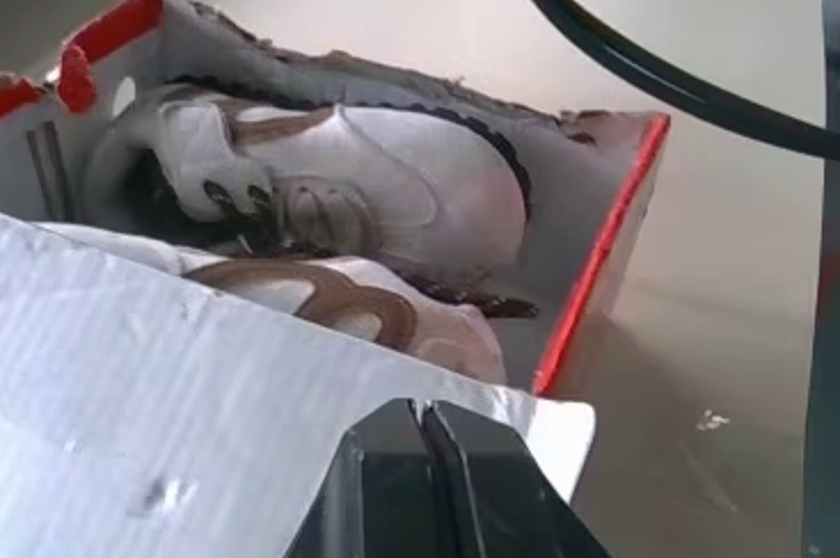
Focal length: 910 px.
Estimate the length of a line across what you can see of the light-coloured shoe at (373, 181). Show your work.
Actual span: about 12.6 cm
Edge pixels: (114, 122), (525, 217)
Apparent span = sqrt((525 - 114)^2 + (217 - 122)^2) = 422 px
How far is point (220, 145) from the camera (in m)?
0.257
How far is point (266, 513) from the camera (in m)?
0.163
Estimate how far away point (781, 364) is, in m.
0.313
